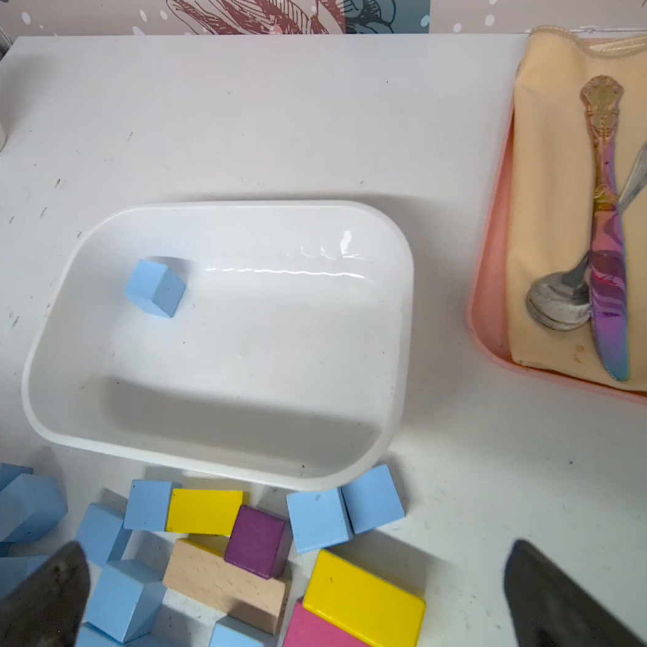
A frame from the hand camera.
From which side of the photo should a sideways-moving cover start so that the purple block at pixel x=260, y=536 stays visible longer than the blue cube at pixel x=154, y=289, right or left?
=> Left
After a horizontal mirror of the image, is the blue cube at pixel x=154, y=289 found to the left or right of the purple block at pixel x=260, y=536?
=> Right
